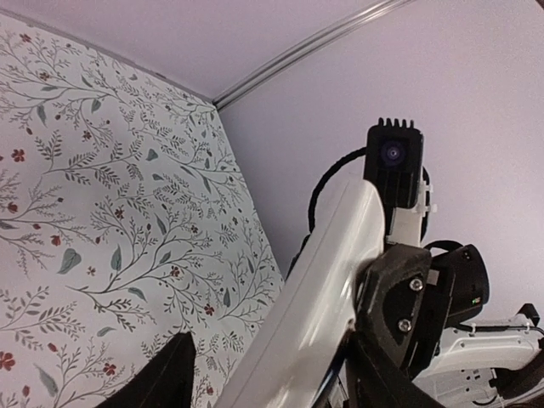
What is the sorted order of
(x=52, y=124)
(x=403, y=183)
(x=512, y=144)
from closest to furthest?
(x=403, y=183), (x=52, y=124), (x=512, y=144)

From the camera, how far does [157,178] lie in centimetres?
41.4

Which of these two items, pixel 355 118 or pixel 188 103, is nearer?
pixel 188 103

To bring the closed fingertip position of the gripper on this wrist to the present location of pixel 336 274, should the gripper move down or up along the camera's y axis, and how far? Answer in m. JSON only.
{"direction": "up", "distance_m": 0.031}

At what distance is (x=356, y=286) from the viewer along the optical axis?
8.5cm

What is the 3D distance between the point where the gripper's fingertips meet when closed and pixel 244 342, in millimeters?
368

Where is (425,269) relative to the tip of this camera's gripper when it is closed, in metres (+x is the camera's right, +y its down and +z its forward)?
(0.080, -0.017, 0.039)

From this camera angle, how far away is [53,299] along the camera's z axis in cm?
20.6

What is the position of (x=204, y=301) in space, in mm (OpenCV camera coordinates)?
(-92, 144, 388)

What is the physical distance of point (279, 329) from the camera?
0.228 ft

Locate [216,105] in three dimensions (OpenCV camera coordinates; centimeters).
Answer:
(-14.7, -25.9, 76.3)

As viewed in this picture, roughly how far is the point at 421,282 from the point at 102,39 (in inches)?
22.22

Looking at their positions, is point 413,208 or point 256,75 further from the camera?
point 256,75

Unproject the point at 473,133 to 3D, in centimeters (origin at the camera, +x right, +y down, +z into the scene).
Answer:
(44.7, -14.5, 52.0)

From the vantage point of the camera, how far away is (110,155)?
1.132 feet

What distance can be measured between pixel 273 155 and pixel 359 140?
0.216 m

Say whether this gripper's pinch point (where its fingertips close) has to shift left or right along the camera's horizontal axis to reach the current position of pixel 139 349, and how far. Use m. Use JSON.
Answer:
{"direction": "left", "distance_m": 0.140}

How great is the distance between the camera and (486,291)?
0.185 meters

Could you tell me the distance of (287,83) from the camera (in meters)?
0.706

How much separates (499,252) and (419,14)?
602 millimetres

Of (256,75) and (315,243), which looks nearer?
(315,243)

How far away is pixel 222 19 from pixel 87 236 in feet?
1.530

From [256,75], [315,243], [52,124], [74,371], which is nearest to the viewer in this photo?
[315,243]

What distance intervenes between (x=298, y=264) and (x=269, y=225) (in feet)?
2.057

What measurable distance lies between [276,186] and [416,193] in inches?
21.88

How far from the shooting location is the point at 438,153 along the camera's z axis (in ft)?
1.823

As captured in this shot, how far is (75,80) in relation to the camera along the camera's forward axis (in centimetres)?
32.8
